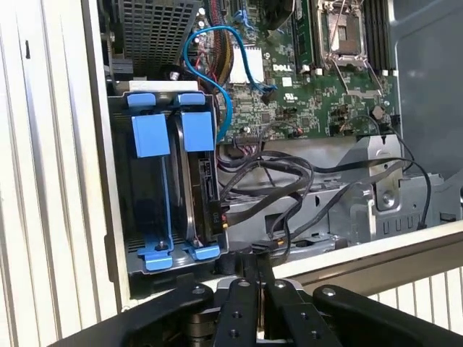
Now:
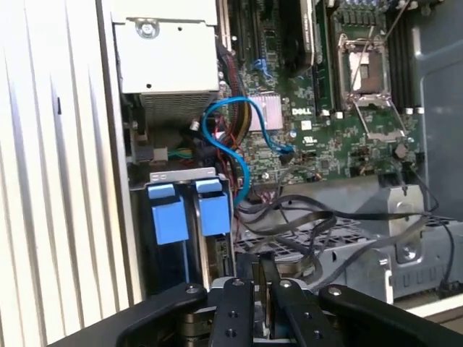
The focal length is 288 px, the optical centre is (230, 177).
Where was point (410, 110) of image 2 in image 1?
[386, 72]
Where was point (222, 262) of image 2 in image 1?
[205, 183]
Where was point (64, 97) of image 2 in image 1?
[32, 40]
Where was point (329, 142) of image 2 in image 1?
[309, 100]
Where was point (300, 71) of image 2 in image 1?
[281, 21]
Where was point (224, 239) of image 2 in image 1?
[207, 159]
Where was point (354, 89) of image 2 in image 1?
[333, 49]
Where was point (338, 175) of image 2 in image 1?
[318, 133]
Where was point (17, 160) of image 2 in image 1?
out of view
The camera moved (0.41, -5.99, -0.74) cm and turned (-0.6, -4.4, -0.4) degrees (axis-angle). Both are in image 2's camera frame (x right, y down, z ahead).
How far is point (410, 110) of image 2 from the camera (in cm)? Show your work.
In image 1: (386, 72)
Lens distortion: small
Corrected for the turn = (386, 72) rotated by (0.6, 4.4, 0.4) degrees = (417, 65)
Disparity in y = 65 - 110 = -45 px
Pixels from centre = 65 - 177 = -112 px
Depth = (focal length * move down - pixels from centre * move ahead) / disparity = (288 * (-5.99) - (-112) * (-0.74)) / (-45) = (-1725.12 - 82.88) / (-45) = -1808 / (-45) = 40.2 cm
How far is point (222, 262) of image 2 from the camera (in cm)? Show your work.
In image 1: (205, 183)
Lens distortion: small
Corrected for the turn = (205, 183) rotated by (0.6, 4.4, 0.4) degrees = (227, 180)
Disparity in y = 180 - 262 = -82 px
Pixels from centre = 180 - 177 = 3 px
Depth = (focal length * move down - pixels from centre * move ahead) / disparity = (288 * (-5.99) - 3 * (-0.74)) / (-82) = (-1725.12 - (-2.22)) / (-82) = -1722.9 / (-82) = 21.0 cm
